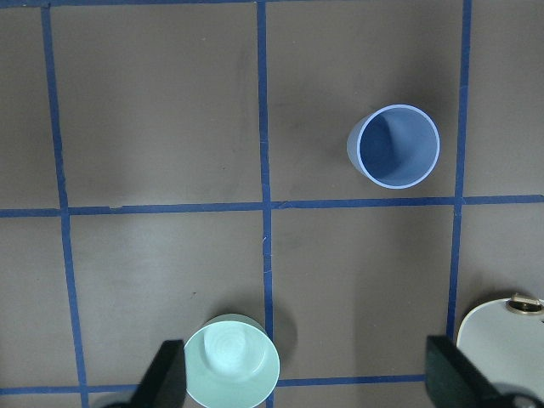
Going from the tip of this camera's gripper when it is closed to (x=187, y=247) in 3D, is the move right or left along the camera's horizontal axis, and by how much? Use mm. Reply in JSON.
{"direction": "left", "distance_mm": 119}

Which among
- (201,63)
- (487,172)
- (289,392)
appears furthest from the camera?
(289,392)

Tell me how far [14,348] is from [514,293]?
0.650 meters

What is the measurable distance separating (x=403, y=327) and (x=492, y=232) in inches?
6.51

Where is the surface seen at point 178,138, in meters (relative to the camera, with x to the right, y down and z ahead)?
(-0.113, -0.077, 0.467)

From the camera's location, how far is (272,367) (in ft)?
1.599

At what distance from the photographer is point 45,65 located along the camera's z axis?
45.0cm

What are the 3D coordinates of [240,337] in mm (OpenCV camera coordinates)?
(-43, 171, 508)

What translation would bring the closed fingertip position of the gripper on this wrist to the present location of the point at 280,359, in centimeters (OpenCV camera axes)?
(-0.2, 14.7, 35.8)

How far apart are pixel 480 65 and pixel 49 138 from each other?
1.682 ft

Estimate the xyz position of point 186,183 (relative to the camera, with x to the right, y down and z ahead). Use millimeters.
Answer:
(-105, -25, 476)

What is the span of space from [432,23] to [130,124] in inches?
14.48

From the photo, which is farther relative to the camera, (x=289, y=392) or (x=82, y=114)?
(x=289, y=392)

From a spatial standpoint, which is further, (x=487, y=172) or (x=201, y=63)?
(x=487, y=172)

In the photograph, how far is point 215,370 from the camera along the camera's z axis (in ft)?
1.687

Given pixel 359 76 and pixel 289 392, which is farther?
pixel 289 392

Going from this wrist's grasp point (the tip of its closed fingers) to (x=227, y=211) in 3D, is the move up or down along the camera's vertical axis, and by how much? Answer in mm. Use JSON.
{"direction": "up", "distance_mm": 49}

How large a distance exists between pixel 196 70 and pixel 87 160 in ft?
0.549

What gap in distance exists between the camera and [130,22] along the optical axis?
0.444 m

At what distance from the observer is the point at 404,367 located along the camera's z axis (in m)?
0.524

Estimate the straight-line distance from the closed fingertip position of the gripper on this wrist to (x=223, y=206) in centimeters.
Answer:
33.5

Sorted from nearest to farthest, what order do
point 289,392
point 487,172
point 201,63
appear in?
1. point 201,63
2. point 487,172
3. point 289,392

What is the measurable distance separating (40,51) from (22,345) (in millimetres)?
366

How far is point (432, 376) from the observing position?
0.140 metres

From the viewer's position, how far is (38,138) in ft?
1.520

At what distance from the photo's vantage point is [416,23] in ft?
1.483

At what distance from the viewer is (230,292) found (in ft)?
1.644
